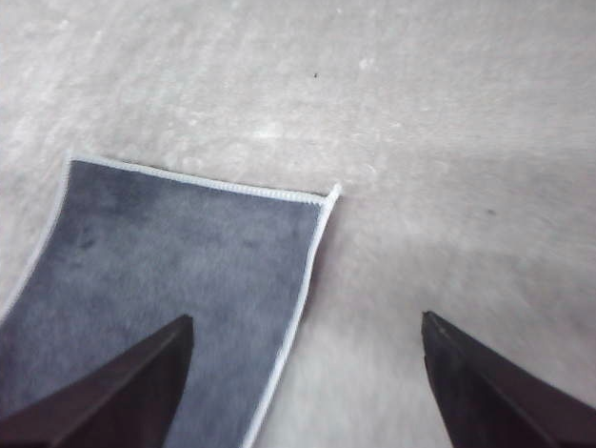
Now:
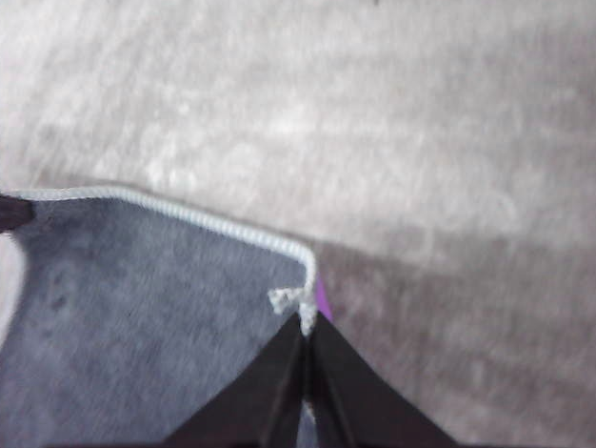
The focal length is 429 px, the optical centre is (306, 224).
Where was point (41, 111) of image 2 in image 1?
[57, 118]
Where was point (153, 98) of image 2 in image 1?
[167, 115]
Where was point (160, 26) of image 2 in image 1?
[171, 70]
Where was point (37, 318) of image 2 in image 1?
[65, 257]
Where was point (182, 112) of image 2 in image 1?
[191, 124]
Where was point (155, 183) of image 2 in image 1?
[171, 166]
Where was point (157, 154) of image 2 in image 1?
[172, 149]
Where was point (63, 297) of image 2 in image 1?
[92, 240]
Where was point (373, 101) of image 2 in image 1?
[313, 124]
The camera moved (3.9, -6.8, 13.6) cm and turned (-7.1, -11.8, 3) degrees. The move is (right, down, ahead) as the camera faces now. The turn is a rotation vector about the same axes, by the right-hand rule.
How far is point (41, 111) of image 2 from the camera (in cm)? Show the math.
Match in image 1: (57, 118)
Lens distortion: small
Corrected for the turn = (57, 118) rotated by (7.1, 11.8, -3) degrees = (151, 83)
Parallax in x = 151 − 41 = 110 px
Pixels from centre = 151 − 306 = -155 px
Depth = (focal length × move right − pixels from centre × move ahead) ÷ parallax = (429 × 3.9 − (-155) × 13.6) ÷ 110 = (1673.1 − (-2108)) ÷ 110 = 3781.1 ÷ 110 = 34.4 cm
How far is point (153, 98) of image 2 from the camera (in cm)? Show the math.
Match in image 1: (167, 115)
Lens distortion: small
Corrected for the turn = (167, 115) rotated by (7.1, 11.8, -3) degrees = (250, 68)
Parallax in x = 250 − 153 = 97 px
Pixels from centre = 250 − 306 = -56 px
Depth = (focal length × move right − pixels from centre × move ahead) ÷ parallax = (429 × 3.9 − (-56) × 13.6) ÷ 97 = (1673.1 − (-761.6)) ÷ 97 = 2434.7 ÷ 97 = 25.1 cm
